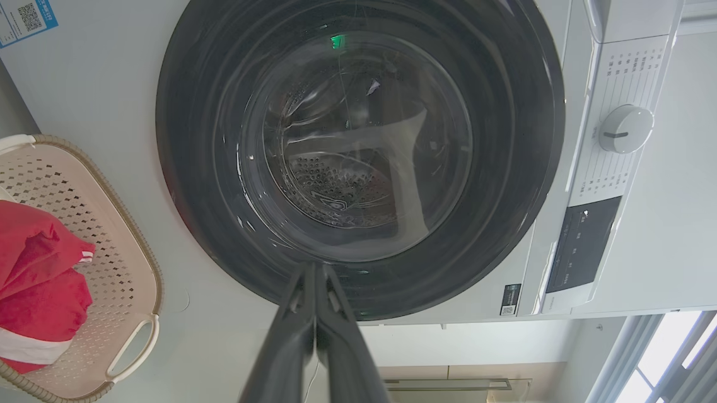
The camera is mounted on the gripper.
From this photo, how wide is the white dial at (625, 128)?
a. 4.9 cm b. 3.2 cm
Answer: a.
What is the distance between the basket at (125, 252) and the clothes at (17, 264), measured point to point?
a. 14.5 cm b. 30.8 cm
Answer: a.
Give the depth of the white dial at (625, 128) relative to the camera.
a. 91.7 cm b. 52.8 cm c. 30.4 cm d. 159.2 cm
Answer: c.
